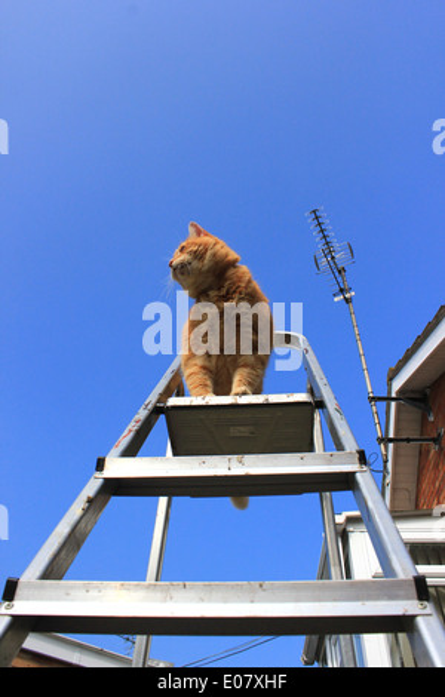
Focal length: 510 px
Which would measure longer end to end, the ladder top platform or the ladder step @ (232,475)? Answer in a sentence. Of the two objects, the ladder top platform and the ladder step @ (232,475), the larger is the ladder step.
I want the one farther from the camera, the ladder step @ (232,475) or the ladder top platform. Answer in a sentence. Comparing the ladder step @ (232,475) with the ladder top platform, the object at greater depth is the ladder top platform.
